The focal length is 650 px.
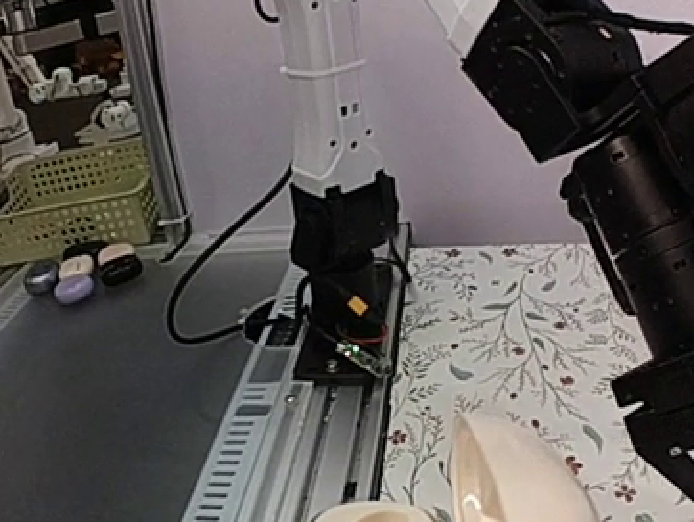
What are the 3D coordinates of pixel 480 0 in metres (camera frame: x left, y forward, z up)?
(-0.066, 0.308, 0.132)

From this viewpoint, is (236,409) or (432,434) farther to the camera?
(236,409)

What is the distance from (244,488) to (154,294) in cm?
34.2

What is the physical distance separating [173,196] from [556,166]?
0.475 meters

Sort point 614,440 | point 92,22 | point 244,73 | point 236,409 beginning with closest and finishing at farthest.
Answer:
point 614,440, point 236,409, point 244,73, point 92,22

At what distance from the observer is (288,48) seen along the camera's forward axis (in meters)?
0.468

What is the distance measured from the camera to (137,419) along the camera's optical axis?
1.731 feet

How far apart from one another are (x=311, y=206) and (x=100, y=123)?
845 millimetres

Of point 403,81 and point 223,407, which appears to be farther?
point 403,81

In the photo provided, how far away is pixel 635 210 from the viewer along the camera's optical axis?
0.279 meters

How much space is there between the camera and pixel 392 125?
75.8cm

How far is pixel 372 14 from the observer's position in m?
0.699

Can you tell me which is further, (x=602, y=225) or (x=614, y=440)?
(x=614, y=440)

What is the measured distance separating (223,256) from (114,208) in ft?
0.567

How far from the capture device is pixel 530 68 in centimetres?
29.3

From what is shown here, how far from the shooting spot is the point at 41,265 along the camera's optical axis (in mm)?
786

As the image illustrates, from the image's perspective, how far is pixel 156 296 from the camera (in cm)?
72.0

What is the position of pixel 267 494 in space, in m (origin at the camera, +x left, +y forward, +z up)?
(0.057, 0.436, -0.162)

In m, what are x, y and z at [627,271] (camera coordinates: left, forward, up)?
(-0.131, 0.287, -0.003)

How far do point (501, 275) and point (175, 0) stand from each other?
0.484 metres

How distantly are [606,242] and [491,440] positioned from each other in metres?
0.245

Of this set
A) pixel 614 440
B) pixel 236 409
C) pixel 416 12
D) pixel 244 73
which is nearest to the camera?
pixel 614 440

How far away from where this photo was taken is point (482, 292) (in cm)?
64.5
